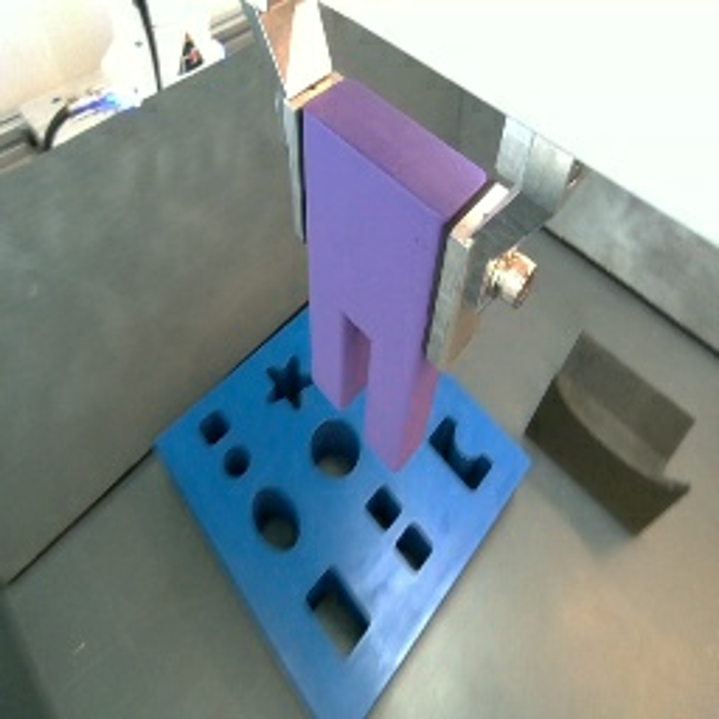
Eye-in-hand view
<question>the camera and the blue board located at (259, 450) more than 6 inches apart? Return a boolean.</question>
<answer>true</answer>
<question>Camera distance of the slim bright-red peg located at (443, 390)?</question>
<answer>No slim bright-red peg in view, so I can't say.</answer>
